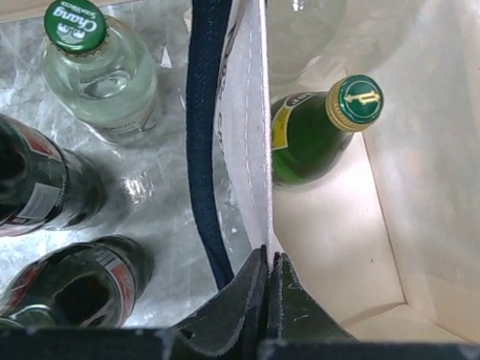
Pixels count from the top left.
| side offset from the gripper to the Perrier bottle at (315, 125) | 1.9 centimeters to the right |
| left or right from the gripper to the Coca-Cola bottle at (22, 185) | left |
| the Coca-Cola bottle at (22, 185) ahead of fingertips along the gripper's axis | 4.1 centimeters |
